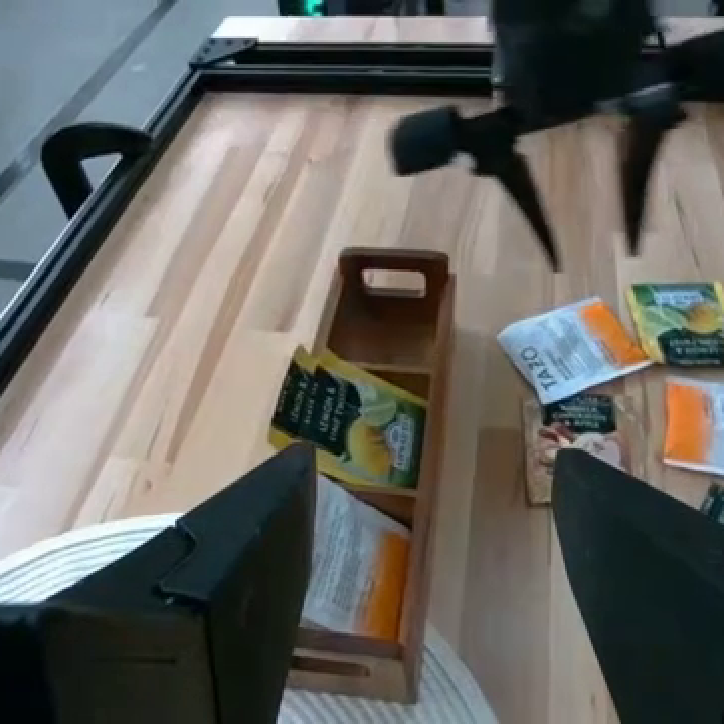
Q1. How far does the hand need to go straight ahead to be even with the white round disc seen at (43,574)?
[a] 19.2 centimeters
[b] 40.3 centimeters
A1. [a]

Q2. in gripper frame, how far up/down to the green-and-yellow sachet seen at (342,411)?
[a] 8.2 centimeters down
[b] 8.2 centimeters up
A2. [a]

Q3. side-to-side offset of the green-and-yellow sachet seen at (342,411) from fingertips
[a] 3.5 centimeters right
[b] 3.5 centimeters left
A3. [b]

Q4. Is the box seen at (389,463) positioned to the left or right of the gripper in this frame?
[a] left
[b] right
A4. [a]

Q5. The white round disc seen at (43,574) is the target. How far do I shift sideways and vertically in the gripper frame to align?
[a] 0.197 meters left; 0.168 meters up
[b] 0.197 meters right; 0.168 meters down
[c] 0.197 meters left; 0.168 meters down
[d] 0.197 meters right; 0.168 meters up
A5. [c]

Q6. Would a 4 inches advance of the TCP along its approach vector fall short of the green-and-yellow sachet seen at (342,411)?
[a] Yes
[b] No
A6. [a]

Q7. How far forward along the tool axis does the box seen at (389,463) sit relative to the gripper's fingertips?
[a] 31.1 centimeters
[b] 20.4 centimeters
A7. [b]

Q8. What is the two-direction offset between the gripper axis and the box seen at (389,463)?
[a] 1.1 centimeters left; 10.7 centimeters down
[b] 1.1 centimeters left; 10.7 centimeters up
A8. [a]

